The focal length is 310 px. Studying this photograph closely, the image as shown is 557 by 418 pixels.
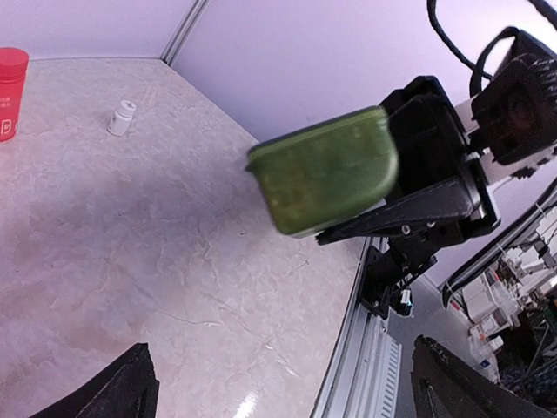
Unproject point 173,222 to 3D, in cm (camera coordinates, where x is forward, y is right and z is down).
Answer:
(37.4, -13.4, 1.6)

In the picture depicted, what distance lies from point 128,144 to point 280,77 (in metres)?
0.443

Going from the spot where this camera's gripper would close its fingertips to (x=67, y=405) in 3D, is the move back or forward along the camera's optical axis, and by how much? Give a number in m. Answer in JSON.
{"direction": "back", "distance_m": 0.042}

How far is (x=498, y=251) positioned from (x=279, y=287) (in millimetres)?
601

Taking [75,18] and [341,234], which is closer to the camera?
[341,234]

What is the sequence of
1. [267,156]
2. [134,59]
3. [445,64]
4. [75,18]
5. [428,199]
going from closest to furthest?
[267,156]
[428,199]
[75,18]
[445,64]
[134,59]

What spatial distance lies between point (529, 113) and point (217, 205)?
1.355 feet

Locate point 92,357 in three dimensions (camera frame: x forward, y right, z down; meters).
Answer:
(0.204, -0.156, 0.124)

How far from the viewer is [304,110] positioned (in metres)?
0.729

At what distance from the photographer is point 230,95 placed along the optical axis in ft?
2.559

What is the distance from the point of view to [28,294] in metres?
0.198

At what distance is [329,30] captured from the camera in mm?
636

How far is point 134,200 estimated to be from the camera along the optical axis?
1.171 feet

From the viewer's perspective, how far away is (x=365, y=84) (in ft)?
2.155

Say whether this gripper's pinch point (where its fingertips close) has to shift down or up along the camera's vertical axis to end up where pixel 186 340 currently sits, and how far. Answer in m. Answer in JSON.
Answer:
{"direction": "down", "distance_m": 0.077}

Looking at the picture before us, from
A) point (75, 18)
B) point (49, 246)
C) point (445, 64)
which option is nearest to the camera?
point (49, 246)

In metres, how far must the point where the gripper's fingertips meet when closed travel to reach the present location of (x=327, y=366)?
0.305

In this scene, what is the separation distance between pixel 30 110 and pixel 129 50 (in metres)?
0.408

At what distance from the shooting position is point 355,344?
16.21 inches

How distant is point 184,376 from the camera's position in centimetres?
24.4

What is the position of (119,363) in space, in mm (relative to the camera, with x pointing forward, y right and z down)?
(76, -48, 46)

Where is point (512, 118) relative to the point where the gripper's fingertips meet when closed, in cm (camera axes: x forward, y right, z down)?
(0.4, 9.5, -8.8)

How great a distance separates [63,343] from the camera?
19.4cm

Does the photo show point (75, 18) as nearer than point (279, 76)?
Yes

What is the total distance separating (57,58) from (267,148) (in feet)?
2.210

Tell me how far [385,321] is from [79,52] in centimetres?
82.4

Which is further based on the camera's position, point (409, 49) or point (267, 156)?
point (409, 49)
